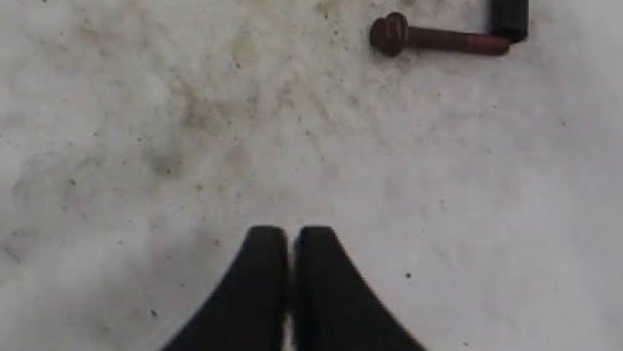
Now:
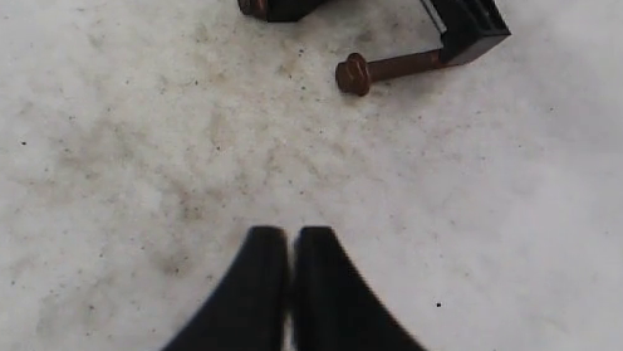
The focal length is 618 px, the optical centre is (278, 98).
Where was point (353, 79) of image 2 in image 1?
[389, 38]
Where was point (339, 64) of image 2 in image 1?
[378, 19]
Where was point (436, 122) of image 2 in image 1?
[453, 104]
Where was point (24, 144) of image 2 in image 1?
[44, 0]
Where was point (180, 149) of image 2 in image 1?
[199, 54]
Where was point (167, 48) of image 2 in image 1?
out of view
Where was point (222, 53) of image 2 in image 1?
out of view
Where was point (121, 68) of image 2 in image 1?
out of view
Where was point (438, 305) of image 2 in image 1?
[408, 275]
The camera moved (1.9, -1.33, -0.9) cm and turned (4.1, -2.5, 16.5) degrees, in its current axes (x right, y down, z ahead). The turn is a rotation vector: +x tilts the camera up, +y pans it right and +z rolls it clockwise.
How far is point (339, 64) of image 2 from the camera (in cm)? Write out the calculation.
Same point in image 1: (378, 19)
Lens distortion: small
Without the rotation = (378, 19) rotated by (-4.1, 2.5, -16.5) degrees = (384, 34)
Shift in x = 384 - 339 = 45 px
Pixels from centre = 384 - 278 = 106 px
Depth = (focal length × move right - pixels from centre × move ahead) / shift = (618 × 1.9 - 106 × (-0.9)) / 45 = (1174.2 - (-95.4)) / 45 = 1269.6 / 45 = 28.2 cm
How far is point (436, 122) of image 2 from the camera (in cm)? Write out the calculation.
Same point in image 1: (453, 104)
Lens distortion: small
Without the rotation = (453, 104) rotated by (-4.1, 2.5, -16.5) degrees = (483, 93)
Shift in x = 483 - 436 = 47 px
Pixels from centre = 483 - 278 = 205 px
Depth = (focal length × move right - pixels from centre × move ahead) / shift = (618 × 1.9 - 205 × (-0.9)) / 47 = (1174.2 - (-184.5)) / 47 = 1358.7 / 47 = 28.9 cm
